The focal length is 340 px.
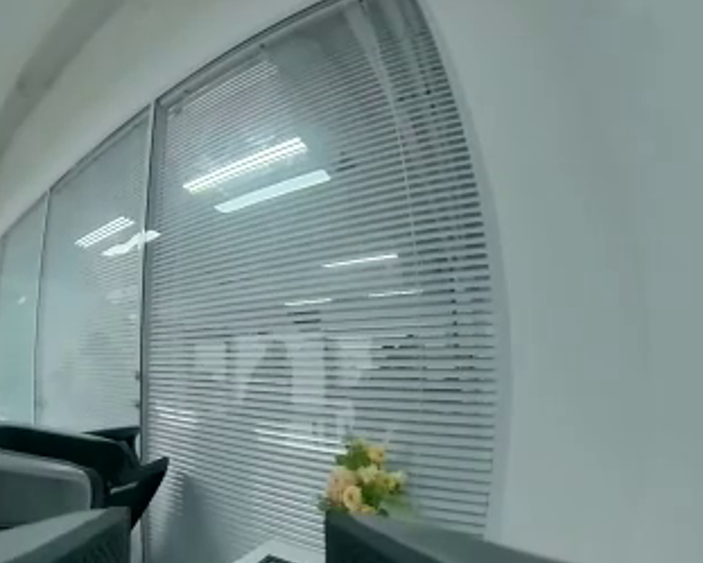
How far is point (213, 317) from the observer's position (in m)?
0.968

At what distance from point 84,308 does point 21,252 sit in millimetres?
1256

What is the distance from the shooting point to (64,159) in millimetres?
1560

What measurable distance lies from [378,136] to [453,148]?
0.188 meters

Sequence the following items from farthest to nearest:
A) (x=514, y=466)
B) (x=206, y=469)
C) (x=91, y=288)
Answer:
(x=91, y=288), (x=206, y=469), (x=514, y=466)

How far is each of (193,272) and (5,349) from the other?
2.137m

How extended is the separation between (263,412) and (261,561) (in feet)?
1.247

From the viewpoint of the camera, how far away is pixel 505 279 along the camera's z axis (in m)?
0.728

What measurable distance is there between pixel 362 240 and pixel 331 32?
0.708m

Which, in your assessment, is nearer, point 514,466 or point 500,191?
point 514,466

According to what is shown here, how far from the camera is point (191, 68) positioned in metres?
1.212

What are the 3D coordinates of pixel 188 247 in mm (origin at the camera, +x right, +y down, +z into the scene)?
(-529, -128, 1060)

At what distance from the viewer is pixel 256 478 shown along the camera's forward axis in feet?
2.679

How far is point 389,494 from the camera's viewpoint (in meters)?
0.614

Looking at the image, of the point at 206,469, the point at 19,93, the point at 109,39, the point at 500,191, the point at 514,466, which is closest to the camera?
the point at 514,466

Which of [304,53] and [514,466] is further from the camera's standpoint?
[304,53]

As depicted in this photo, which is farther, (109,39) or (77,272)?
(109,39)

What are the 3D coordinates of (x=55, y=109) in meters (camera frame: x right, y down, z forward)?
(-1.993, -1.398, 1.802)

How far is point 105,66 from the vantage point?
156.5 centimetres

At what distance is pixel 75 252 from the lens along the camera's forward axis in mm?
1346

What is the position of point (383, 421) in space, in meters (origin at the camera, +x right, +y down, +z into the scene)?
(0.083, 0.309, 0.756)

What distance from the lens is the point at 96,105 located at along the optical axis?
1.512m

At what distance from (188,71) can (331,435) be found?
143.7 cm
